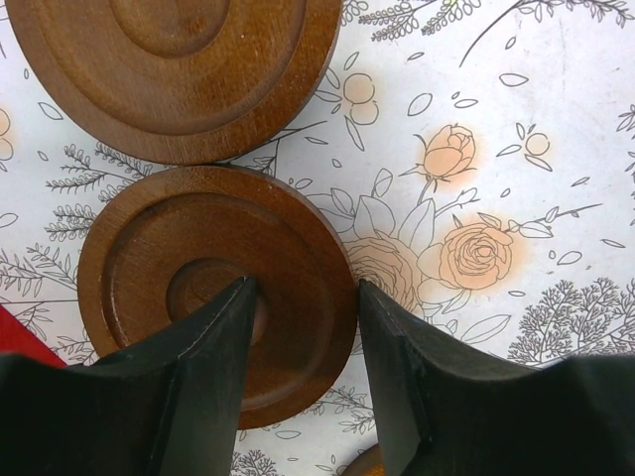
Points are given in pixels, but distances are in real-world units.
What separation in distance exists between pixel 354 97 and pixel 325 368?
0.333ft

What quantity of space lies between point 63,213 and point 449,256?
15.3cm

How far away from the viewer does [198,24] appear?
12.5cm

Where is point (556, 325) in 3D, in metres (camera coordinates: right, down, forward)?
(0.095, 0.032, 0.148)

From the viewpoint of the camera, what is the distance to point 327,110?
5.33 inches

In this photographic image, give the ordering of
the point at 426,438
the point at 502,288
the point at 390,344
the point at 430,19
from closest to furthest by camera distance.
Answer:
1. the point at 426,438
2. the point at 390,344
3. the point at 430,19
4. the point at 502,288

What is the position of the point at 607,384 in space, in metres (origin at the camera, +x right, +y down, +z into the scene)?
(0.025, 0.012, 0.032)

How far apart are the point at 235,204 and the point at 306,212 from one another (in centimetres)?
2.5

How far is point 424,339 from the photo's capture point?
0.09 metres

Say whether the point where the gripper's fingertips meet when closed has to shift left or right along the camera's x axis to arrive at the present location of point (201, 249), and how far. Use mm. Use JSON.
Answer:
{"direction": "left", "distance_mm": 39}

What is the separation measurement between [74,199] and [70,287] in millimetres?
39

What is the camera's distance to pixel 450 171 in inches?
5.38

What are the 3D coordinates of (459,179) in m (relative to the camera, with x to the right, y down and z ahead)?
(0.053, -0.022, 0.137)

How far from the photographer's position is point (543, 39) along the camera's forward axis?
0.12m

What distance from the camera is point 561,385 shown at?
0.04 meters

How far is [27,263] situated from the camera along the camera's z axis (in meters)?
0.16

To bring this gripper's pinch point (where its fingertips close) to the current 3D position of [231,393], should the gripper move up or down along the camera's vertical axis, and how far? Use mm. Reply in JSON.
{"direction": "down", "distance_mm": 25}

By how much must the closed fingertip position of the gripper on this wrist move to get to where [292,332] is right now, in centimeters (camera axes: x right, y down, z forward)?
(-0.5, 1.7, 0.1)

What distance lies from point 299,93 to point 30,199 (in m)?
0.12

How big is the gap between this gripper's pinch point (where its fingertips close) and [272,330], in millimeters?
21

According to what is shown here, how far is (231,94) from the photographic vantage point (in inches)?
5.07

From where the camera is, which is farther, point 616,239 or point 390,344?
point 616,239

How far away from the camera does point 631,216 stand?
0.14m

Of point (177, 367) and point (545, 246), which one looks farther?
point (545, 246)

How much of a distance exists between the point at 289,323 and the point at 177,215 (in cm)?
5.8

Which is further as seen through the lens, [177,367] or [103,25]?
[103,25]

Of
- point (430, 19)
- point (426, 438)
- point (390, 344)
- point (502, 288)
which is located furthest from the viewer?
point (502, 288)
